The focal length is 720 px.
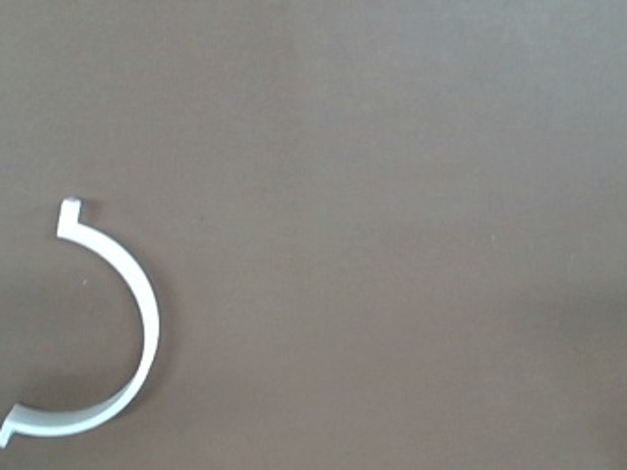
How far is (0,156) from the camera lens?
1.675 feet

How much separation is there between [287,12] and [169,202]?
160 millimetres

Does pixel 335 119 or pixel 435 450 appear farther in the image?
pixel 435 450

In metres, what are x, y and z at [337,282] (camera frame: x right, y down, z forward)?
(0.017, 0.036, 0.543)

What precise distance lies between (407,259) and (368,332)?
6.3 centimetres

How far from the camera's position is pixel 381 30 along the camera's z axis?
0.519m

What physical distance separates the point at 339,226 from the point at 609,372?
24.4 centimetres

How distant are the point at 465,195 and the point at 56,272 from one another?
310 mm

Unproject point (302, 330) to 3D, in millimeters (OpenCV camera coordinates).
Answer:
(-9, 73, 547)

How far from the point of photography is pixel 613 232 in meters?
0.554

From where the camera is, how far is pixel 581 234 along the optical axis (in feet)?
1.812

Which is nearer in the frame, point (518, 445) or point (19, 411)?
point (19, 411)

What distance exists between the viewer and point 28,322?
20.85 inches

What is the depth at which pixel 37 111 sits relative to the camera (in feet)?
1.667

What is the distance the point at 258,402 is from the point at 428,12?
12.42 inches

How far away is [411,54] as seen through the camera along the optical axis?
0.523 m

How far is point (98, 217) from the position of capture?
1.714ft

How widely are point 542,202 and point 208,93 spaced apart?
260 millimetres

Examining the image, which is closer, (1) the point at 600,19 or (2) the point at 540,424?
(1) the point at 600,19

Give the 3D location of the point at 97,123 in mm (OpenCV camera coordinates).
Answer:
(-157, -81, 512)

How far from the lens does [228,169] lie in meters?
0.525
